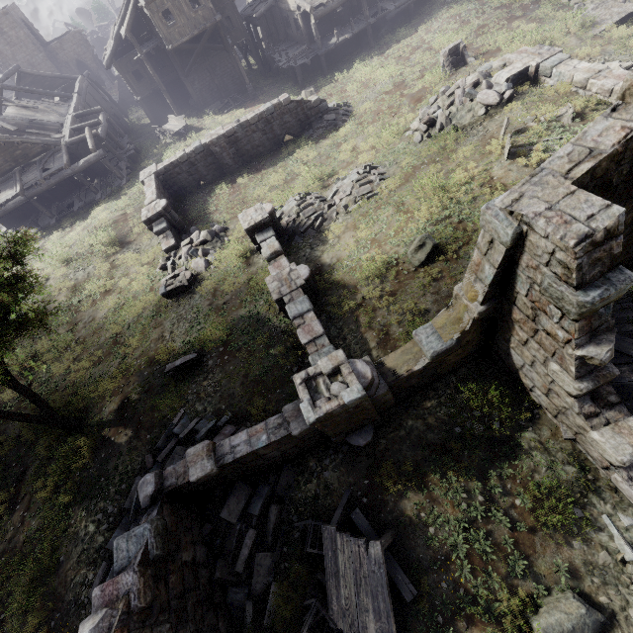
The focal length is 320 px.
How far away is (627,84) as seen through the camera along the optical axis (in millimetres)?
4387

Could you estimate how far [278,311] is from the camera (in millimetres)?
12891

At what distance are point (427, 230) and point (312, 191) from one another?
7.96 meters

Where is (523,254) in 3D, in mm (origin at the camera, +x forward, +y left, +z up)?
(5062, -3314, 989)

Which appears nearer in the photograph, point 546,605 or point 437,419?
point 546,605

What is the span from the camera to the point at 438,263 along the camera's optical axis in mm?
10695

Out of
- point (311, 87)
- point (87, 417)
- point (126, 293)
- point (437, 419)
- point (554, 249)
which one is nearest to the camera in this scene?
point (554, 249)

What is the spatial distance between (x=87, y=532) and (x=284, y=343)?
817cm

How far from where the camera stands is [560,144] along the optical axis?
36.7 feet

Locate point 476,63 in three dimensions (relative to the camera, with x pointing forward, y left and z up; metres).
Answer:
(17.42, -8.79, 13.91)

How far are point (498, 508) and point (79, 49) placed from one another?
68.1m

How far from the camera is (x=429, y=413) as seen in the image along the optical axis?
8367 mm

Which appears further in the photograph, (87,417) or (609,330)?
(87,417)

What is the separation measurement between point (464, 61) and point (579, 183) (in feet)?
63.3

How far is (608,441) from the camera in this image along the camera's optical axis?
5734mm

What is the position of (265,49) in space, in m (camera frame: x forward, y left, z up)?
(30.94, 4.98, 26.06)

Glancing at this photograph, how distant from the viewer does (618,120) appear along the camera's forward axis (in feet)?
14.7

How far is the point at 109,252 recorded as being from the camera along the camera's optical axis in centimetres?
1959

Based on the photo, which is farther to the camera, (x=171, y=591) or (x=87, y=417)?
(x=87, y=417)

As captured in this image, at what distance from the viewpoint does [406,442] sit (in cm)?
816

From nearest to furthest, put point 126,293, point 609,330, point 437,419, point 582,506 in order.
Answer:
point 609,330 < point 582,506 < point 437,419 < point 126,293

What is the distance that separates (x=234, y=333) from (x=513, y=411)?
32.1 feet

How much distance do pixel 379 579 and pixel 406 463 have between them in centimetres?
243
